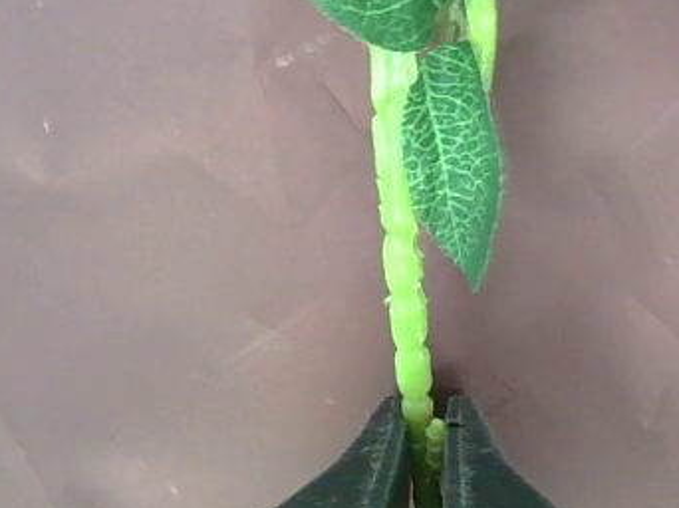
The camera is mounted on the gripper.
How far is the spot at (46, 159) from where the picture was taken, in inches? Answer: I'd say 6.0 inches.
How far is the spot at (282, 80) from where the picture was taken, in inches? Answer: I'd say 5.5 inches.
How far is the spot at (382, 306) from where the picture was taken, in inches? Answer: I'd say 5.7 inches.
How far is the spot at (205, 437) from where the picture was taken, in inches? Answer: I'd say 6.3 inches.
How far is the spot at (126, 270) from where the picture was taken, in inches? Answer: I'd say 6.1 inches.
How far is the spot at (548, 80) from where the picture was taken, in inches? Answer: I'd say 5.1 inches.
